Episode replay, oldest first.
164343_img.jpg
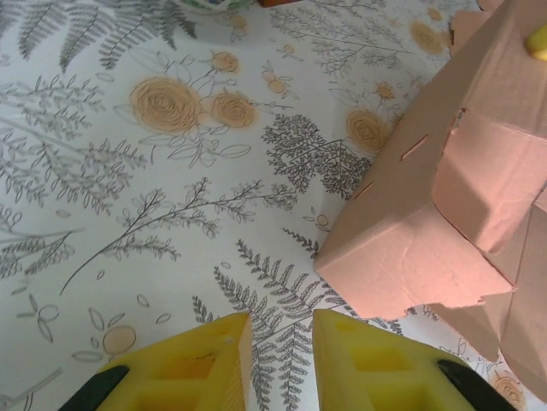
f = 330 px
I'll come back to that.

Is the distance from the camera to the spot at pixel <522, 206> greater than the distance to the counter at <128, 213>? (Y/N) N
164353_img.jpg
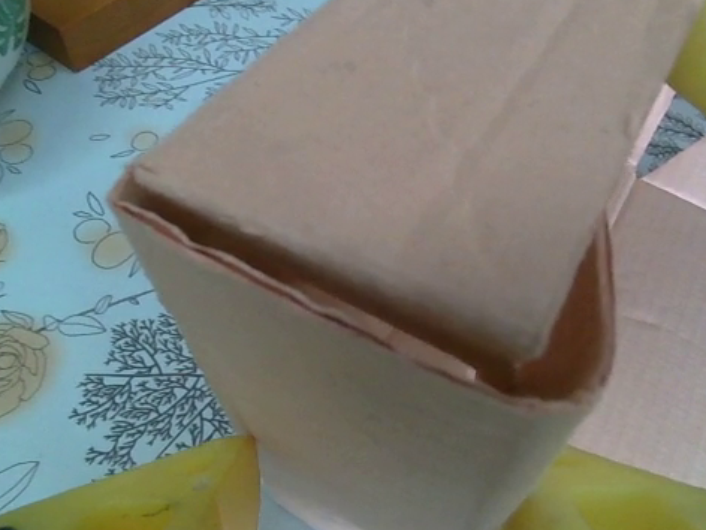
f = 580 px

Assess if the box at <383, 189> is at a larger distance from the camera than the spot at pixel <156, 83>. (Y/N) N
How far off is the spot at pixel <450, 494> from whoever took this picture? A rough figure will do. 64 mm
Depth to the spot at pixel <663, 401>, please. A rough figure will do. 150 mm
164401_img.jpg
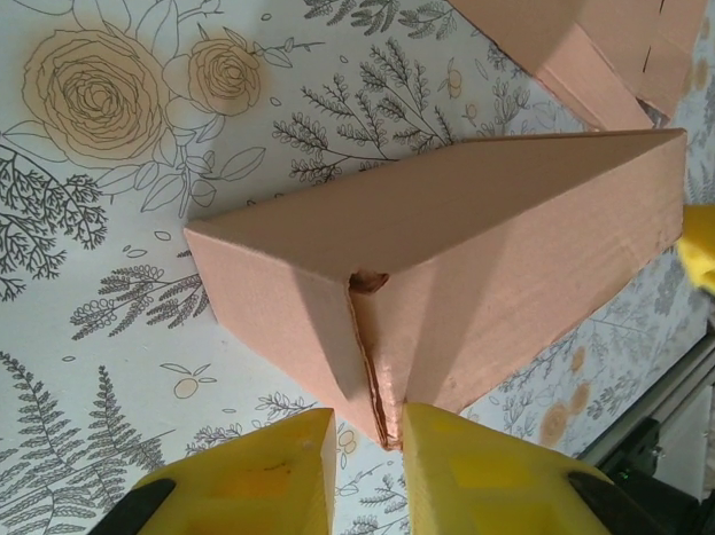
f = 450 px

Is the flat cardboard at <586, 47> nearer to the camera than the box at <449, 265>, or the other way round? the box
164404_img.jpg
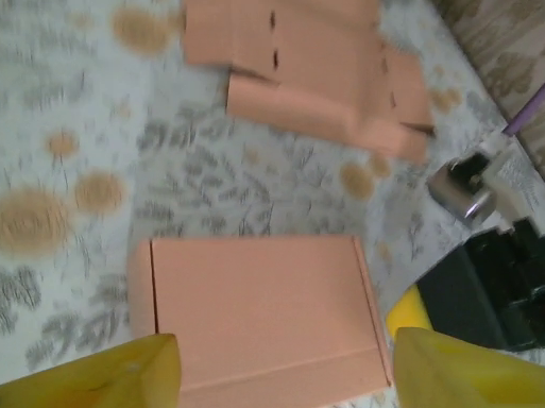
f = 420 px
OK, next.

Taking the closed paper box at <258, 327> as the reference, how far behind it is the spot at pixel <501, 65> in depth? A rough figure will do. 385 mm
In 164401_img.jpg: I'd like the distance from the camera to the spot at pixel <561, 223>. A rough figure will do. 116 mm
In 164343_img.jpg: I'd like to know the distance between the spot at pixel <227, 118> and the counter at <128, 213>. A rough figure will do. 86 mm
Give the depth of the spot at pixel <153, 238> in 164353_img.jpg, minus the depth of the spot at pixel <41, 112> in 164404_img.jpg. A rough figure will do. -206 mm
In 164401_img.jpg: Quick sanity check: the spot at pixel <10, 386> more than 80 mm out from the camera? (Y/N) Y
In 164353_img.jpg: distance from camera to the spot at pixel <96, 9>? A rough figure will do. 196 mm
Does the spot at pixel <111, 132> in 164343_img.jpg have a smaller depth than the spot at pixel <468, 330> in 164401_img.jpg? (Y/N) N
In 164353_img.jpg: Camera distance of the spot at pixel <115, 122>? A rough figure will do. 192 mm
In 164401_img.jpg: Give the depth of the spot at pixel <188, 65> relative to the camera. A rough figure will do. 151 mm
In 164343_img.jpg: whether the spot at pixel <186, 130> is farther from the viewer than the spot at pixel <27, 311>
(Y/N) Y
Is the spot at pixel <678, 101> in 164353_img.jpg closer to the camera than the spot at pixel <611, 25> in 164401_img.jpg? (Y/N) Y
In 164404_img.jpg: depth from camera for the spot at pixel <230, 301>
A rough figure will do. 224 mm
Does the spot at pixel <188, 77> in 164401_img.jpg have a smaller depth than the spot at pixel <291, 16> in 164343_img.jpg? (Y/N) Y
